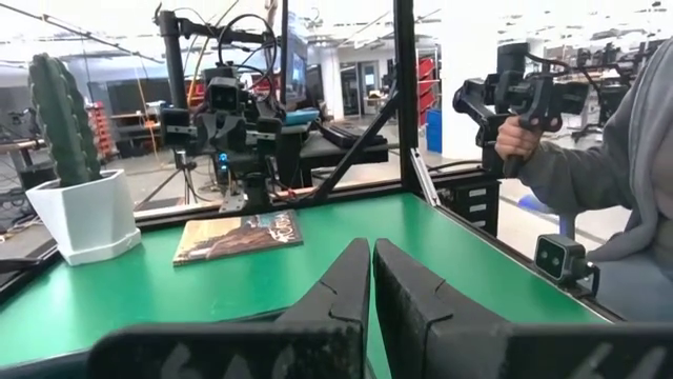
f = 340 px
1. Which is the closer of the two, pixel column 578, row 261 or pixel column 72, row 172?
pixel column 578, row 261
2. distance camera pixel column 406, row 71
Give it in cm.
73.8
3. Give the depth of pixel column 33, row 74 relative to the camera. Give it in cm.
52.4
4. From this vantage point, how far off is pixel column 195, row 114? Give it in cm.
56.9
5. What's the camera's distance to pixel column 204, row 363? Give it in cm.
3.6
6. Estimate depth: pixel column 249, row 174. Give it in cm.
76.0
